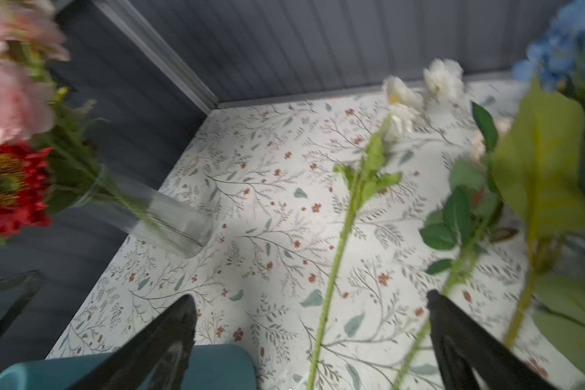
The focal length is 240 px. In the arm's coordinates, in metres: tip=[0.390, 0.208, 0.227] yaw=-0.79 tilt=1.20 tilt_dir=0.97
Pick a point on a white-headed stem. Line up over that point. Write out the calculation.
White-headed stem: pixel (340, 245)
Going straight down, the gripper lands at: (400, 351)
Offset right in the picture ≈ -0.053 m
Offset up in the picture ≈ 0.113 m
Picture right, in the arm's axes = (cos(yaw), sin(yaw)) = (cos(-0.79), sin(-0.79)) = (0.704, -0.710)
Picture up, in the arm's axes = (-sin(yaw), cos(yaw)) = (0.710, 0.704)
Move = offset right * picture right + offset up * picture up = -0.053 * (0.704, -0.710) + 0.113 * (0.710, 0.704) = (0.043, 0.117) m
Goal = tip + move = (0.390, 0.208) + (0.043, 0.117) = (0.433, 0.325) m
Distance to move = sqrt(0.043^2 + 0.117^2) = 0.125 m
Lined up already (within 0.02 m)? 0.125 >= 0.02, so no
